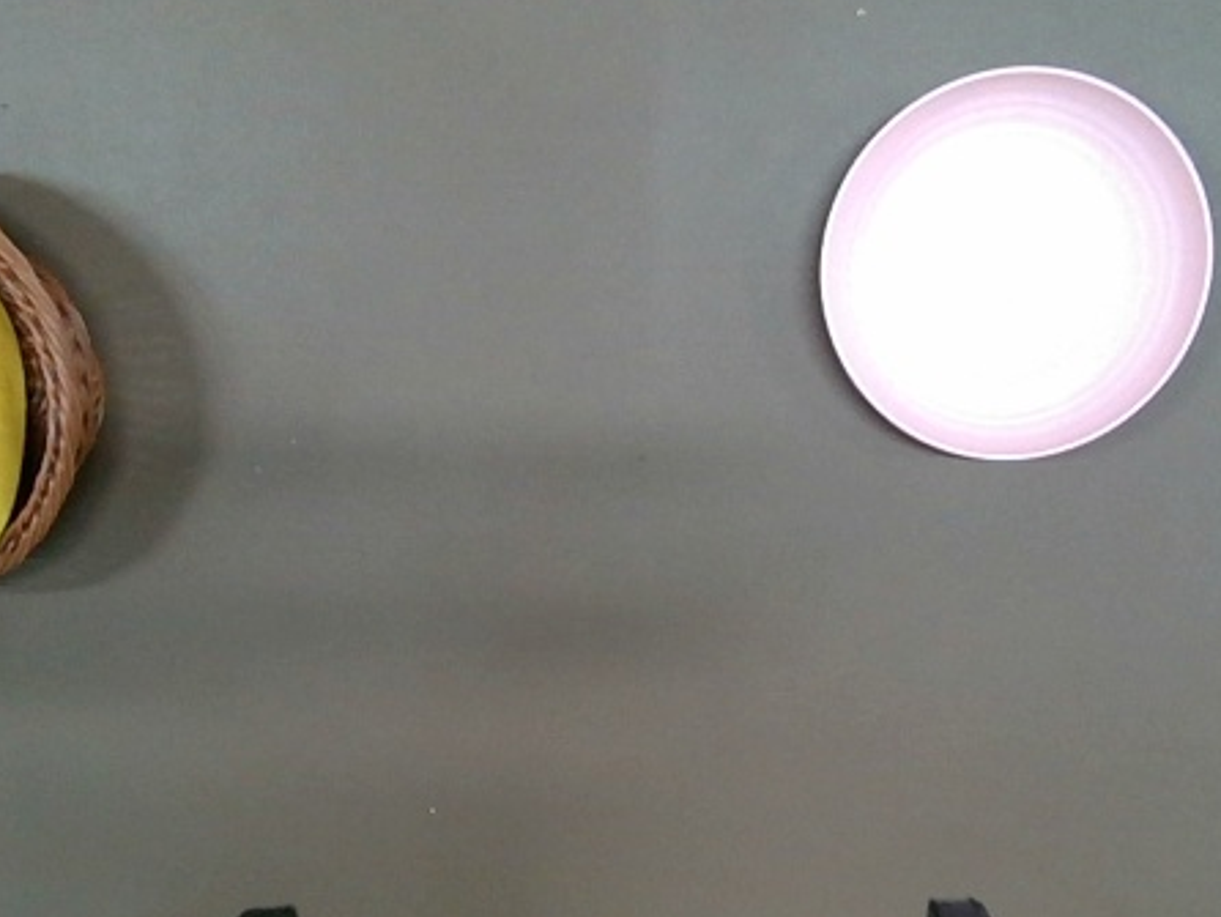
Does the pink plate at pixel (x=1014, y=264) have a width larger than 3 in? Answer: Yes
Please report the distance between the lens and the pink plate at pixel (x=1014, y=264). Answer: 0.553 m
